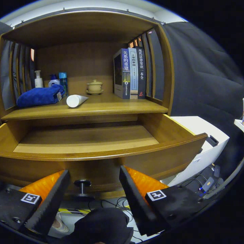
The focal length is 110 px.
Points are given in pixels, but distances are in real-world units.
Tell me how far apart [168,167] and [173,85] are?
0.277 metres

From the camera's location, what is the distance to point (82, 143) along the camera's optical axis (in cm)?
35.1

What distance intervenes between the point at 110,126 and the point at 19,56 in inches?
24.25

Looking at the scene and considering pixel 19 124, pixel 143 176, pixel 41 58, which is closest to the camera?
pixel 143 176

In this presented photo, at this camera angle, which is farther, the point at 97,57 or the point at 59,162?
the point at 97,57

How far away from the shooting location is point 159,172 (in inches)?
7.34

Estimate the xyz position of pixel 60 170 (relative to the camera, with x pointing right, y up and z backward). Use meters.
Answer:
(-0.080, -0.076, -0.120)

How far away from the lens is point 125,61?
38.6cm

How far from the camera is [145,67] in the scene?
42.5cm

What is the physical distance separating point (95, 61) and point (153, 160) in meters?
0.631

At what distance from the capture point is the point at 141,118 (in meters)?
0.519

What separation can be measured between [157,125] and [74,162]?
0.326 m

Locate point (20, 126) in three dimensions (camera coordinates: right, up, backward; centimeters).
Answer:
(-39.1, -1.8, -30.1)

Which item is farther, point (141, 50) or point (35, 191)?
point (141, 50)

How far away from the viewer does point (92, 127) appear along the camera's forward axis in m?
0.468

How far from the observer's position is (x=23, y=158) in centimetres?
9.8

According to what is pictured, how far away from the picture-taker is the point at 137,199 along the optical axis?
71mm

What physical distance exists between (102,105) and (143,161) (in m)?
0.239

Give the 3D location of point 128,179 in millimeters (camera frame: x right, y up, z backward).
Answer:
(11, -72, -109)

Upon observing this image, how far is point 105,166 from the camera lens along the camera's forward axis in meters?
0.137

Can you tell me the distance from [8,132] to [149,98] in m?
0.559

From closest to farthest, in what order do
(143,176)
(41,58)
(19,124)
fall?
(143,176) < (19,124) < (41,58)

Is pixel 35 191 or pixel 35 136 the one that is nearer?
pixel 35 191
